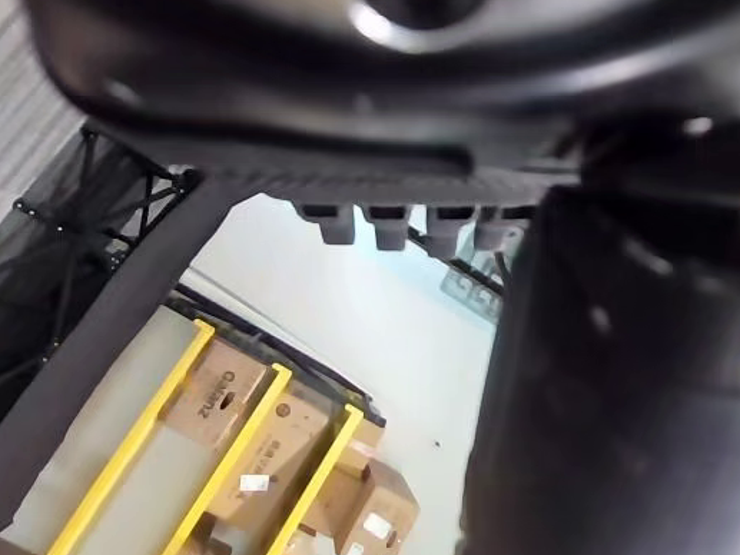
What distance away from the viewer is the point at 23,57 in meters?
1.17

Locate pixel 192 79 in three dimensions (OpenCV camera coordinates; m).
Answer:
(-0.018, -0.020, 0.046)

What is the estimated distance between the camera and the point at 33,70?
122.5 cm

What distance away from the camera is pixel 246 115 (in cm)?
4.9

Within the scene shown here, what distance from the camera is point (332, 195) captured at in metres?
0.08

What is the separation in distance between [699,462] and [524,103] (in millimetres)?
40

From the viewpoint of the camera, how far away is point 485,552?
5.8 cm

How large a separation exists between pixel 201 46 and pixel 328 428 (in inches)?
68.25

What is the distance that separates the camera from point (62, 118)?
1.43 metres

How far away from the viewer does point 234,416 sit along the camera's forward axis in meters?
1.58

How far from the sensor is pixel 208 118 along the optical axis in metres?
0.05

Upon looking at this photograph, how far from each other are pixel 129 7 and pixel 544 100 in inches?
1.56

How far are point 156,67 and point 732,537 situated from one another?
75mm

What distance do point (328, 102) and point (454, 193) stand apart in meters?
0.03

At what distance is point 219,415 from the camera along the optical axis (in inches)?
62.63

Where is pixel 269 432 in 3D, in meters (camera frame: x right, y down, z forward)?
(-0.356, 0.571, 1.625)

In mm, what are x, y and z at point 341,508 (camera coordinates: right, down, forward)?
(-102, 884, 1666)

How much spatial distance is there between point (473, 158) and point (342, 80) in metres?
0.02
